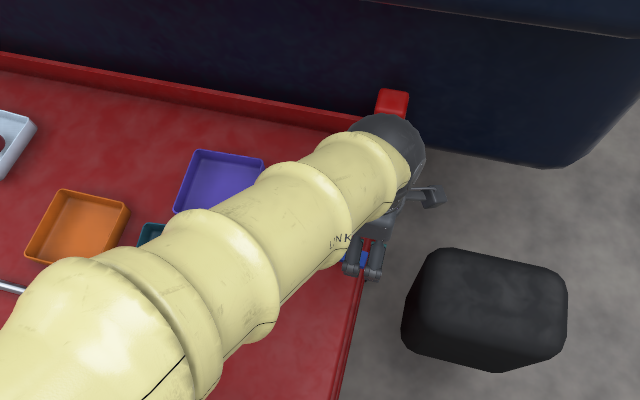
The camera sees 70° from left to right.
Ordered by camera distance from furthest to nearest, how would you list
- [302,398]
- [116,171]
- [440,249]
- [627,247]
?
[627,247], [440,249], [116,171], [302,398]

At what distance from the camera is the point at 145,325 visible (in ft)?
0.570

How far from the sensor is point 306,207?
0.289 meters

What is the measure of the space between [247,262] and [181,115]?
2.413ft

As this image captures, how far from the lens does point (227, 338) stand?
218mm

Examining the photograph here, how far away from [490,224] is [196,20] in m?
1.270

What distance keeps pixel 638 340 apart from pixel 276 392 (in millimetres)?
1345

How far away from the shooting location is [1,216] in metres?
0.825

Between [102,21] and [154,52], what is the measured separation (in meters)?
0.099

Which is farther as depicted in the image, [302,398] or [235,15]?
[235,15]

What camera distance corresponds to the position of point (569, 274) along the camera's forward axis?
1.564 metres

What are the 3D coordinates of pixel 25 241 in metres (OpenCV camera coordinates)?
(-0.514, 0.072, 0.802)

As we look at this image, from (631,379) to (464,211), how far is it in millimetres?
720

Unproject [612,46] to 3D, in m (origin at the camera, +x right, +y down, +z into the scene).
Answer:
(0.388, -0.204, 0.609)

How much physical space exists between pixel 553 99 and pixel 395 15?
0.288m

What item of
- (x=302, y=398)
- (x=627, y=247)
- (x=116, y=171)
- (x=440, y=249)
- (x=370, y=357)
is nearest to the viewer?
(x=302, y=398)

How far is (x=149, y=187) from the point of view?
0.836 metres

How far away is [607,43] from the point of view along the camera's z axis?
607 mm

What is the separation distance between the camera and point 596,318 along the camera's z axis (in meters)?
1.499

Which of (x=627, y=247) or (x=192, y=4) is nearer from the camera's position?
(x=192, y=4)

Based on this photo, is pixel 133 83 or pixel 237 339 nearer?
pixel 237 339

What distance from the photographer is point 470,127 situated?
0.836 metres

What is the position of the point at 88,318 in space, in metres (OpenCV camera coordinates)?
(-0.085, 0.043, 0.169)
